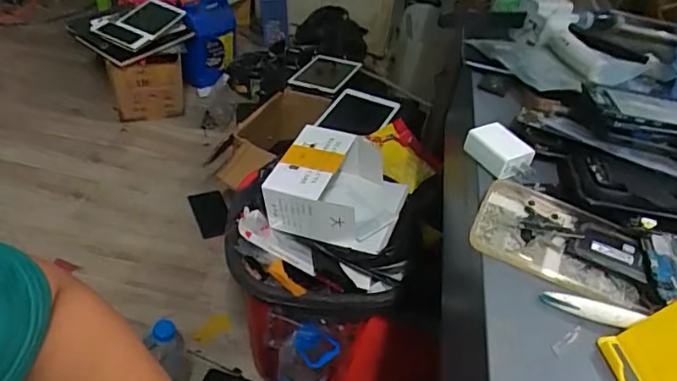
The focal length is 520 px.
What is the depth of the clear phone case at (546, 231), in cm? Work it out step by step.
Edge pixels: (469, 233), (648, 310)
Actual span ≈ 15.6 cm
Span in the image = √((648 - 469)² + (310 - 233)²) = 195 px
Distance = focal length × actual span / span in the image = 520 × 15.6 / 195 = 41.6 cm
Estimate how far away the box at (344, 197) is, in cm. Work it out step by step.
Edge pixels: (271, 172), (403, 205)
Actual span ≈ 22.3 cm
Span in the image = √((403 - 271)² + (205 - 172)²) = 136 px
Distance = focal length × actual span / span in the image = 520 × 22.3 / 136 = 85.3 cm
